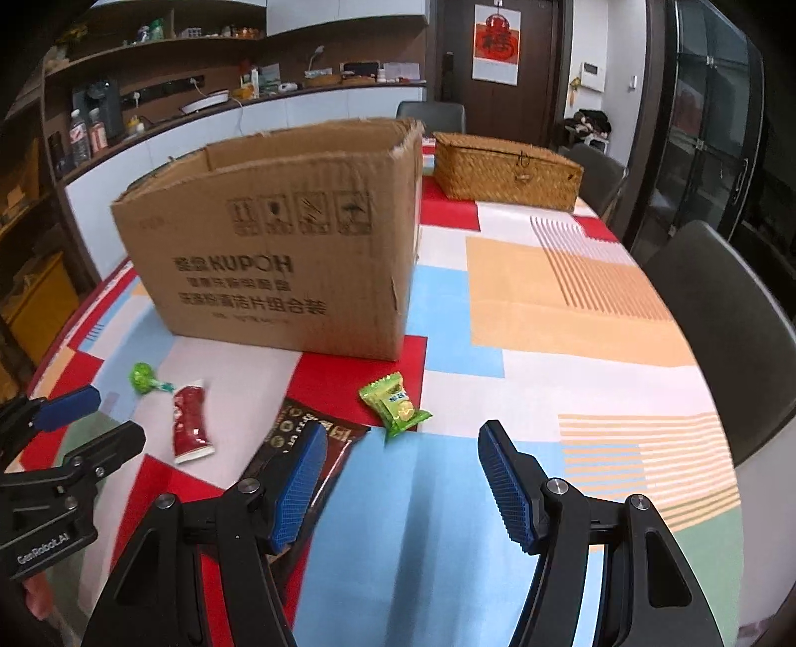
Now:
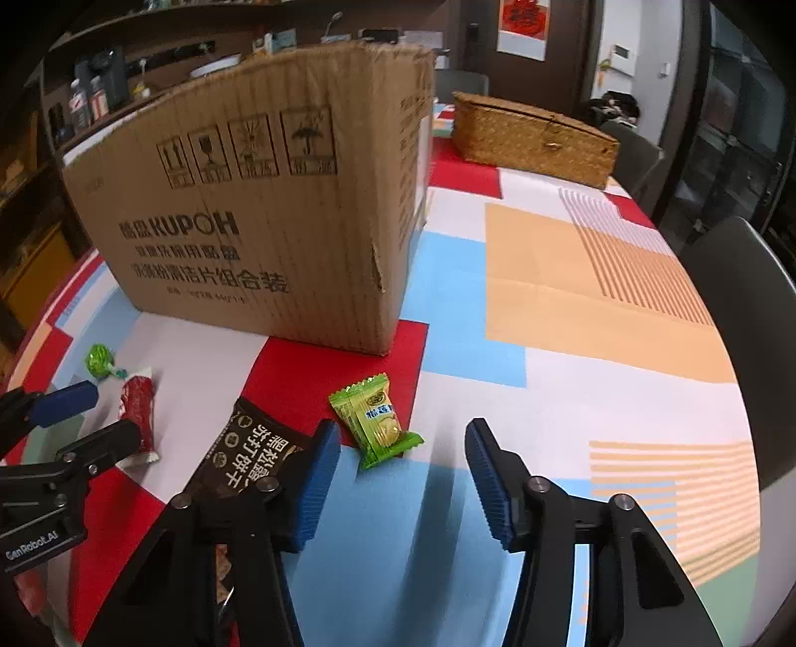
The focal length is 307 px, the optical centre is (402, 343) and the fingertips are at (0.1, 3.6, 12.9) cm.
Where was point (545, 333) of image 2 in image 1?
[519, 338]
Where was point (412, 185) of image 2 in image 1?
[412, 233]
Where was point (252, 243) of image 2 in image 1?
[303, 278]
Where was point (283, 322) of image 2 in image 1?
[317, 338]
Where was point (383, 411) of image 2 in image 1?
[401, 396]
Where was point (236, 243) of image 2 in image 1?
[289, 278]
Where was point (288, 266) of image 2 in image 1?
[329, 295]
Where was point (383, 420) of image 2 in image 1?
[402, 402]
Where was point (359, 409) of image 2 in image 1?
[383, 397]
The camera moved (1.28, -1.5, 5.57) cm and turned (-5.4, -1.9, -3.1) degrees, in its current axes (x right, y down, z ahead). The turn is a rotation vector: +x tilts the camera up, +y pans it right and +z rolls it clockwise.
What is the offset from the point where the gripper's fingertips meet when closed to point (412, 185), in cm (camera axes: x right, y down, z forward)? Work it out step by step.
Same point in image 1: (412, 233)
Lens distortion: small
Without the rotation = (412, 233) rotated by (5.4, 1.9, 3.1) degrees = (430, 200)
Parallax in x = 430 - 412 = 18 px
Pixels from centre = 430 - 402 = 28 px
Depth = (focal length * move right - pixels from centre * move ahead) / parallax = (307 * 1.28 - 28 * 5.57) / 18 = (392.96 - 155.96) / 18 = 237 / 18 = 13.2 cm
Right of the camera ~ 0.5 cm
Down from the camera ~ -7.5 cm
Offset = (right, down, depth) - fingertips = (0.5, -7.5, 13.2) - (0.1, 3.6, 12.9) = (0.4, -11.1, 0.3) cm
Between the fingers? no
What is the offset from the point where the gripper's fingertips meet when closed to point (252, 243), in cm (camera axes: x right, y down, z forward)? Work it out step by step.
Same point in image 1: (303, 278)
Lens distortion: too large to triangulate
Depth ~ 11.2 cm
Right of the camera ~ -6.2 cm
Down from the camera ~ -4.2 cm
Offset = (right, down, depth) - fingertips = (-6.2, -4.2, 11.2) - (0.1, 3.6, 12.9) = (-6.3, -7.8, -1.7) cm
Between the fingers? no
